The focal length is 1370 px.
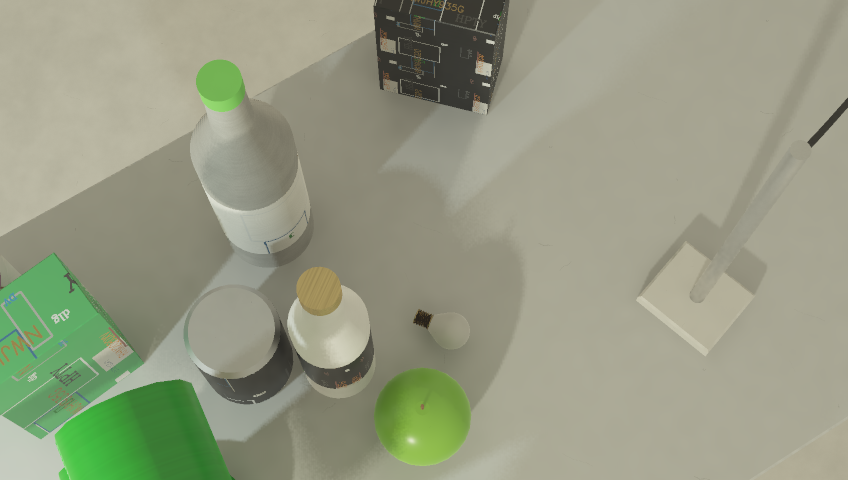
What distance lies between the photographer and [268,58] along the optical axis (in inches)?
78.14

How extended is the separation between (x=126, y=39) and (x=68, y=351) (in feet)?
3.531

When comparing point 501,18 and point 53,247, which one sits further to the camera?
point 53,247

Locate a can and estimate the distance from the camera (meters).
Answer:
[239,343], 1.031 meters

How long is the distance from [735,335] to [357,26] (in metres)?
1.007

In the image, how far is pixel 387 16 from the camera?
42.22 inches

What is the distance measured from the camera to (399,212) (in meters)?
1.178

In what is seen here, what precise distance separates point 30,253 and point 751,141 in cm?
63.2

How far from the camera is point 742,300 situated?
3.734 feet

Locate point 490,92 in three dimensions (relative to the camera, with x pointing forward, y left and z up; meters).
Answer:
(1.172, -0.057, 0.127)

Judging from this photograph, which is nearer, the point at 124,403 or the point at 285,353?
the point at 124,403

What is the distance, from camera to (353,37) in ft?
6.544

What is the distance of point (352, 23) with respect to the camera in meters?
2.002

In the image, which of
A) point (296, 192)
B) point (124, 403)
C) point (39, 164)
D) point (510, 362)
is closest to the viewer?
point (124, 403)

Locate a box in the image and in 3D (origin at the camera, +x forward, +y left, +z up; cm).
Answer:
(441, 49), at (110.3, -1.4, 15.4)

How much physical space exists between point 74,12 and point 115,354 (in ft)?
3.485

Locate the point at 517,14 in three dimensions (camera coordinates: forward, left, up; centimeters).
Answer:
(123.5, -8.5, 20.4)

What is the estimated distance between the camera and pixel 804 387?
113.1cm

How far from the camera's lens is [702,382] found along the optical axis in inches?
44.58
